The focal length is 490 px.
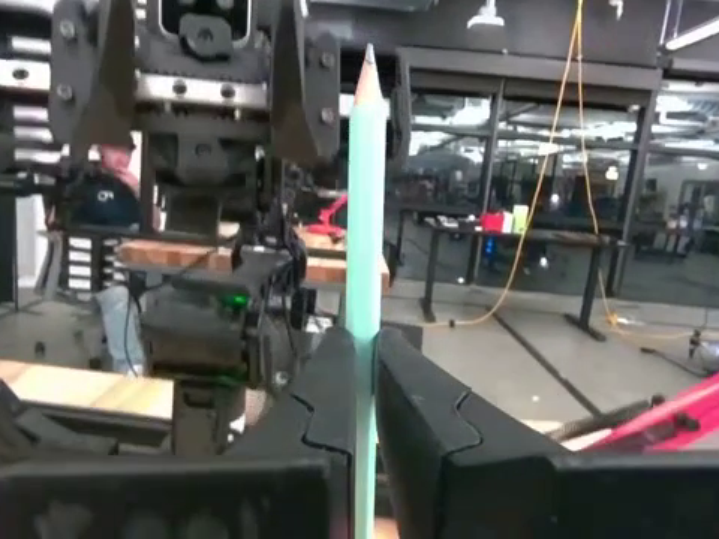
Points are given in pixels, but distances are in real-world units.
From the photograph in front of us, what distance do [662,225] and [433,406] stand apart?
5.16 m

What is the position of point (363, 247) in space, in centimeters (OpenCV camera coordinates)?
(0.1, -0.4, 9.9)

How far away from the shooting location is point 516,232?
3.56 m

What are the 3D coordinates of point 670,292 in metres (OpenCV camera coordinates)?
(2.783, 0.207, 4.522)

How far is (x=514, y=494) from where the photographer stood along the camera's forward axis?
46 mm

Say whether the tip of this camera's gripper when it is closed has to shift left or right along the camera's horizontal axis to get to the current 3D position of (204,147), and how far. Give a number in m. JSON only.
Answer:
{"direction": "left", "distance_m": 0.072}

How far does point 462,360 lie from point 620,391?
858mm

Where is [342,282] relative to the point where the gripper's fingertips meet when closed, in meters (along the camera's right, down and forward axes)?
(-0.051, 0.016, 1.186)

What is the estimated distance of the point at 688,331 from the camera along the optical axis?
4.11 meters

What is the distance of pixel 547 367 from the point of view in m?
3.00

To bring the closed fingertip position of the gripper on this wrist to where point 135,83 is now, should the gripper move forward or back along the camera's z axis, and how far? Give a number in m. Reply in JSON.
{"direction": "forward", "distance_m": 0.074}

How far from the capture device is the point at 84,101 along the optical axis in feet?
0.54

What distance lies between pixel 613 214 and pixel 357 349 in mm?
4996

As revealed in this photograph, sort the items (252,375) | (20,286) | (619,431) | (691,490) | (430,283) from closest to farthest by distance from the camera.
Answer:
(691,490), (619,431), (252,375), (20,286), (430,283)

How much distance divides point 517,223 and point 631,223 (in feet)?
5.15

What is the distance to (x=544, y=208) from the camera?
176.83 inches

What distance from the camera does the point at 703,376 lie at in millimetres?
3143

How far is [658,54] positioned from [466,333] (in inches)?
118.81

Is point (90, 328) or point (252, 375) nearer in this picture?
point (252, 375)

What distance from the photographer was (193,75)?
0.20 m

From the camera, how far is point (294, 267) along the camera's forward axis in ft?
1.80

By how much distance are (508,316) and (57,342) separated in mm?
3285

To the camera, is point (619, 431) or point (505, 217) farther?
point (505, 217)

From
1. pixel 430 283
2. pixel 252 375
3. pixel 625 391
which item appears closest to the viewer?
pixel 252 375

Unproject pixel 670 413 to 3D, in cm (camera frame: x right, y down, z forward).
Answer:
(16.7, 7.8, 27.1)

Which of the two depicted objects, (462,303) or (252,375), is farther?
(462,303)

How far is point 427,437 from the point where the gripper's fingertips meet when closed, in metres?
0.04
